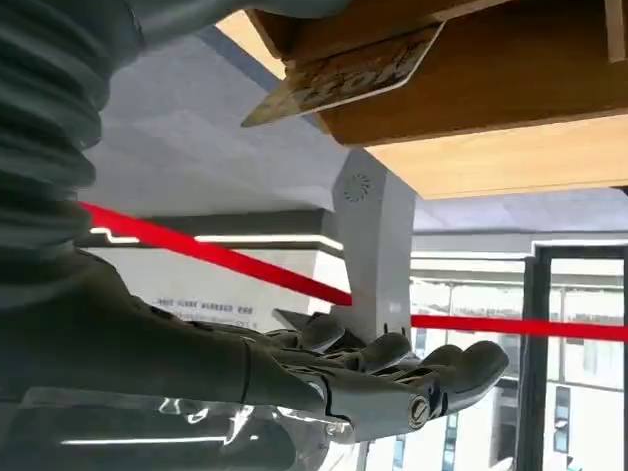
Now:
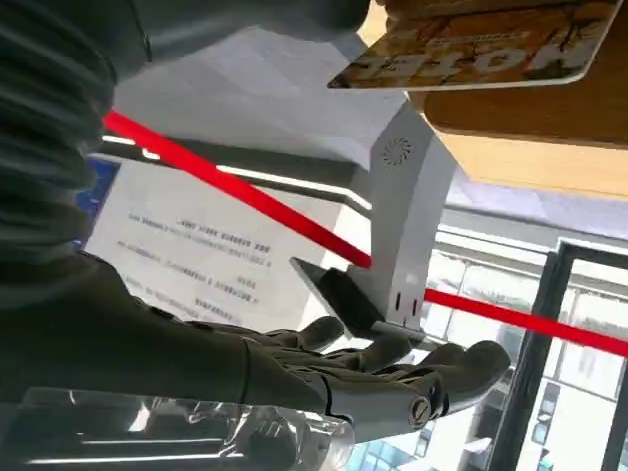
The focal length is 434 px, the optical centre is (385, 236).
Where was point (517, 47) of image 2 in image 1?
[371, 70]
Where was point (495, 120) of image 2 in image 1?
[383, 130]
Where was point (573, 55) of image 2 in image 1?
[404, 68]
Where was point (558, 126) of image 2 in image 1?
[429, 124]
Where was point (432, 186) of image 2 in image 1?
[397, 215]
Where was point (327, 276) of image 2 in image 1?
[311, 320]
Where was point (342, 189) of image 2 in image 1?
[314, 236]
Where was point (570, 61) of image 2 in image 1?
[401, 72]
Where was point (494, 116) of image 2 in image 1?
[382, 127]
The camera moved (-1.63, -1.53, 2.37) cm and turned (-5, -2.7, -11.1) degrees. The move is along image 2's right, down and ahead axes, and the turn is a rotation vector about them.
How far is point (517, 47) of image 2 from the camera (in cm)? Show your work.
Same point in image 1: (371, 70)
Lens distortion: small
Without the rotation = (371, 70) rotated by (5, 2.7, 11.1) degrees = (428, 27)
Shift in x = 428 - 517 = -89 px
Pixels from centre = 428 - 385 = 43 px
Depth = (focal length * move right - pixels from centre * move ahead) / shift = (434 * (-1.63) - 43 * 2.37) / (-89) = (-707.42 - 101.91) / (-89) = -809.33 / (-89) = 9.1 cm
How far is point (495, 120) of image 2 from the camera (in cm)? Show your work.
Same point in image 1: (383, 130)
Lens distortion: small
Without the rotation = (383, 130) rotated by (5, 2.7, 11.1) degrees = (428, 93)
Shift in x = 428 - 495 = -67 px
Pixels from centre = 428 - 385 = 43 px
Depth = (focal length * move right - pixels from centre * move ahead) / shift = (434 * (-1.63) - 43 * 2.37) / (-67) = (-707.42 - 101.91) / (-67) = -809.33 / (-67) = 12.1 cm
